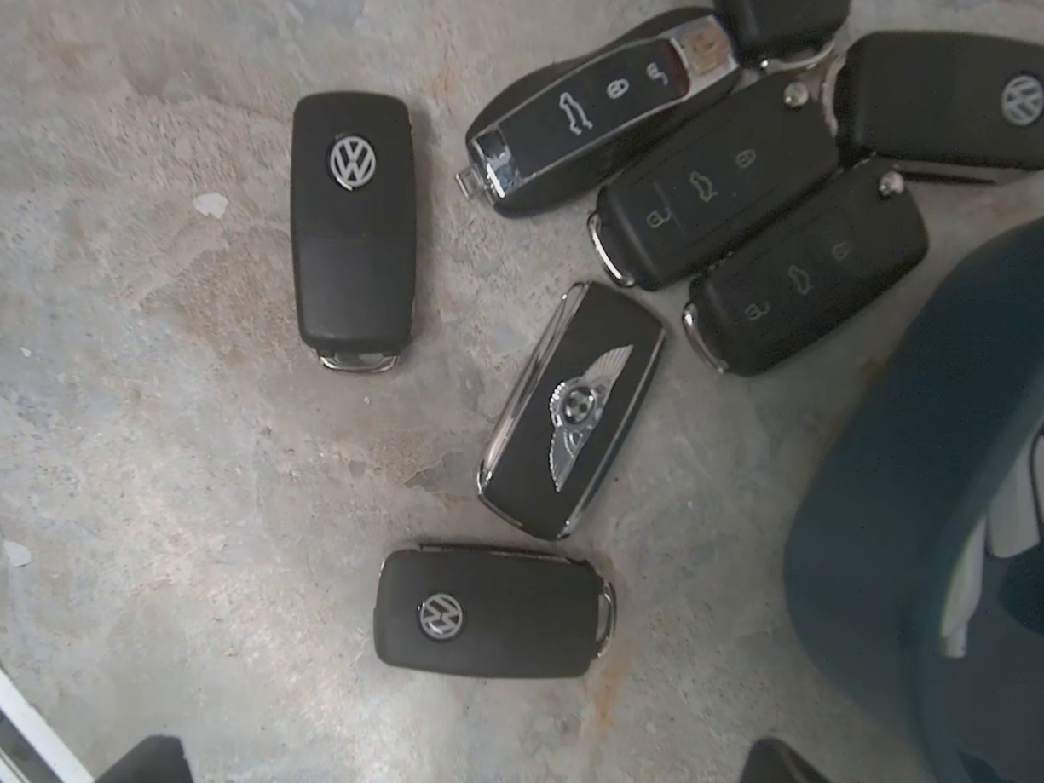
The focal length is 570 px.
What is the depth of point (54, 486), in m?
0.172
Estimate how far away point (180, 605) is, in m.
0.174
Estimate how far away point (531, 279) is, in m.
0.177
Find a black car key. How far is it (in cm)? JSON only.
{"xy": [586, 112], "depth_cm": 15.8}
